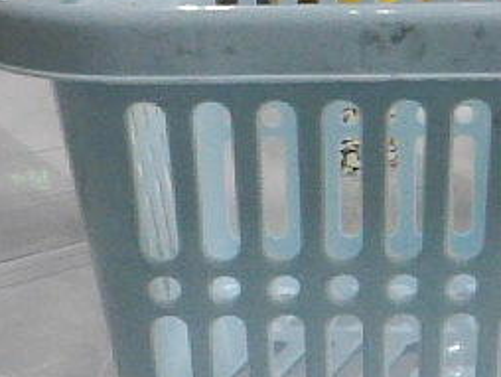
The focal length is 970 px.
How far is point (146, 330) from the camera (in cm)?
31.9
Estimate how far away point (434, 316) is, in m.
0.315
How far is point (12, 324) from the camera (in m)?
0.472
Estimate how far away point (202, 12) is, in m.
0.252
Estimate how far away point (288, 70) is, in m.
0.257
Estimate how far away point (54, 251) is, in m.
0.543
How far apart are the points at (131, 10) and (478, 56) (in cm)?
9.1
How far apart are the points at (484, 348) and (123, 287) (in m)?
0.119
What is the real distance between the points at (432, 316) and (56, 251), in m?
0.302
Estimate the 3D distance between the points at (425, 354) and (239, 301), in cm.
6.4
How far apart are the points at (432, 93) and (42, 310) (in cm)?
28.3
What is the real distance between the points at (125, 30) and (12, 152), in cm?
49.0
